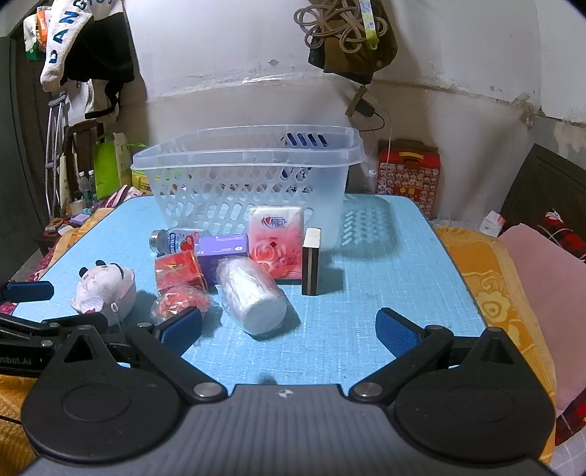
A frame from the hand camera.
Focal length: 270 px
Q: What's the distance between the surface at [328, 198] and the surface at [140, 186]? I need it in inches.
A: Approx. 42.7in.
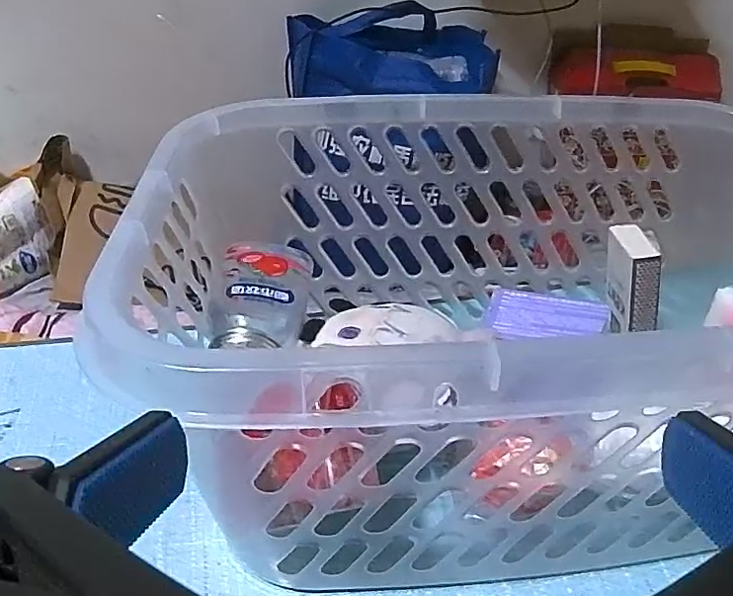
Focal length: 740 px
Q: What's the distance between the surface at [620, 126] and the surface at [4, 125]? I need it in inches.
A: Approx. 36.0in.
